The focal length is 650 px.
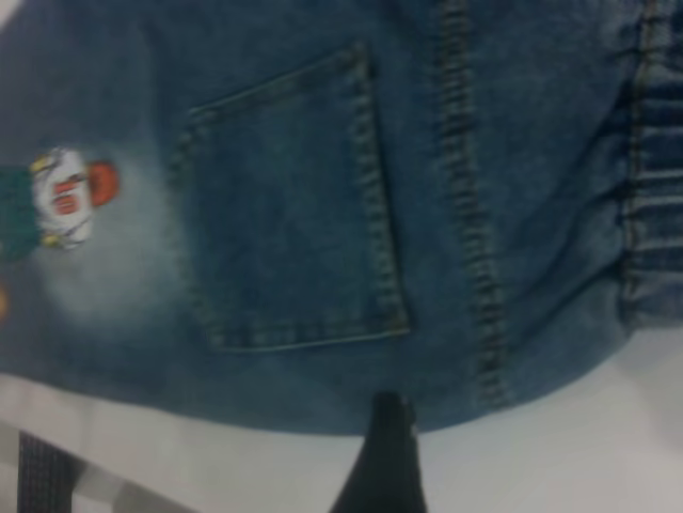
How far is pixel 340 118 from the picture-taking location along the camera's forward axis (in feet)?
0.935

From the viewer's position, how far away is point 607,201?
0.722ft

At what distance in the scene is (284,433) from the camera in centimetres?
32.1

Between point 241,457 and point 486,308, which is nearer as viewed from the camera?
point 486,308

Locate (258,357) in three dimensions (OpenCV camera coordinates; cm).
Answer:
(-3.9, 4.8, 32.5)

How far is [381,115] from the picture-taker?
10.73 inches

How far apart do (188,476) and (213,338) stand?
8.7 cm

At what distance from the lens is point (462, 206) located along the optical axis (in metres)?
0.252

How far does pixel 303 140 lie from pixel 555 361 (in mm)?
146

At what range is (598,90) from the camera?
8.68 inches

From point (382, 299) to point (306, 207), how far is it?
0.187 ft

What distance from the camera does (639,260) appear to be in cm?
21.4

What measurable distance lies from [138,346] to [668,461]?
0.281 m

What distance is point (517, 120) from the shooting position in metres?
0.237

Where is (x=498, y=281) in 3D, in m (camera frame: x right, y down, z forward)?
(0.062, 0.007, 0.247)

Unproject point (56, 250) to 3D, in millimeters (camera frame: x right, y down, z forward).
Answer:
(-182, -8, 426)

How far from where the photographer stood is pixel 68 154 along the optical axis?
1.338 feet

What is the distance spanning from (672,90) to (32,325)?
1.347 ft

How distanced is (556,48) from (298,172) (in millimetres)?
124

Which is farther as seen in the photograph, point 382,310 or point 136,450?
point 136,450

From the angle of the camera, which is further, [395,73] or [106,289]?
[106,289]
